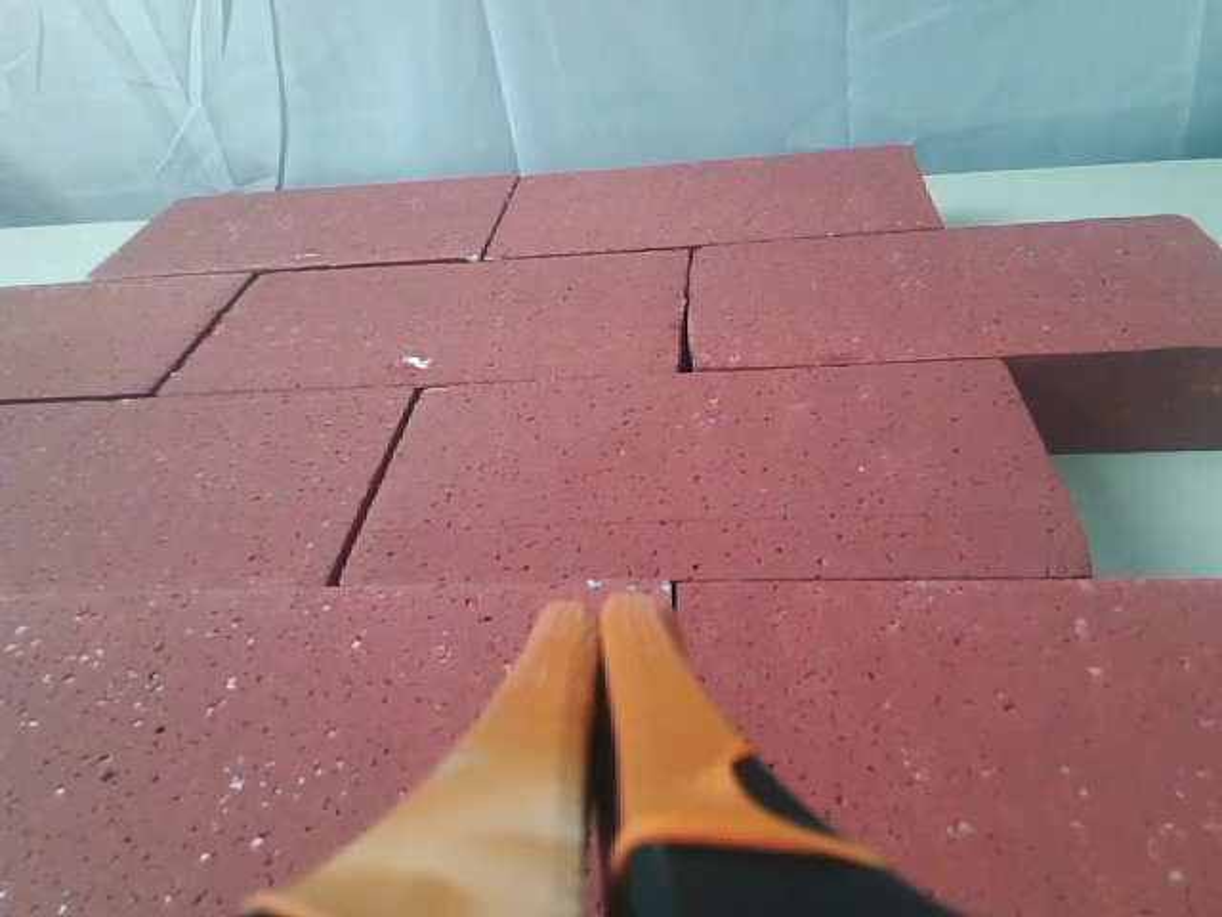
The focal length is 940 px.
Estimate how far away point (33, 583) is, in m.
0.33
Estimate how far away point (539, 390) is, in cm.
38.9
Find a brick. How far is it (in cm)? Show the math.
Position in the image: (842, 191)
Edges: (504, 217), (923, 186)
Size in pixels = √((923 - 504)² + (217 - 186)²) = 420 px
Real size ≈ 23.2 cm
Depth = focal length × real size / size in pixels = 940 × 23.2 / 420 = 51.9 cm
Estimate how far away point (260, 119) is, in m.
0.74
